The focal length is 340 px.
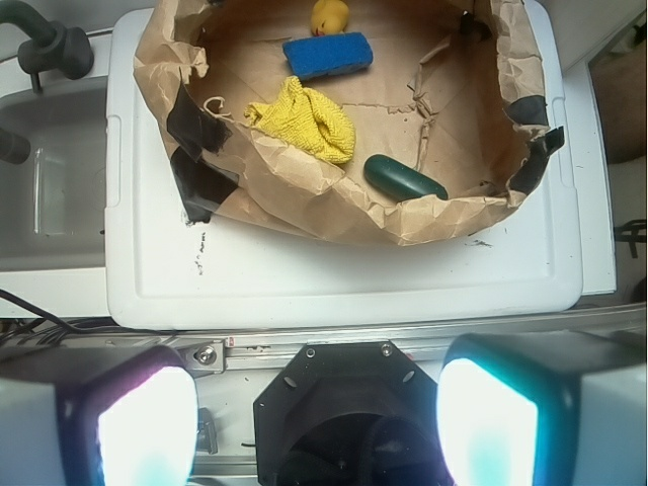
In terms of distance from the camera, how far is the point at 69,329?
0.286m

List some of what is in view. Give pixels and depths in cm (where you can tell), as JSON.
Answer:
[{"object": "black base mount", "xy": [344, 414]}, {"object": "pickle", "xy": [406, 179], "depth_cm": 26.1}, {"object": "basin", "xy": [59, 187], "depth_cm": 29.3}]

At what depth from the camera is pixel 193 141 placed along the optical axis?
195 millimetres

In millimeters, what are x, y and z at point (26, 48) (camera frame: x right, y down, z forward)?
(-247, -176, 260)

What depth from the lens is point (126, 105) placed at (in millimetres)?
290

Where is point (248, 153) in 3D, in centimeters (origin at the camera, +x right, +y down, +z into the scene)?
(-3.4, -5.4, 18.9)

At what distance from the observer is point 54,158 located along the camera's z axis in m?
0.295

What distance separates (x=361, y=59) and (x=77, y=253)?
0.981ft

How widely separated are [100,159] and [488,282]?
360 mm

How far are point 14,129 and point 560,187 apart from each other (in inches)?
20.24

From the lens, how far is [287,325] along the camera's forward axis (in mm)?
280

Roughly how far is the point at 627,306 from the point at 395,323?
21.9 cm

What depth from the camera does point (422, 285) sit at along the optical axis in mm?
281

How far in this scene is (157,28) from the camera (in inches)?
7.49

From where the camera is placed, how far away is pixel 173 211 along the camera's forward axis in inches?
11.28
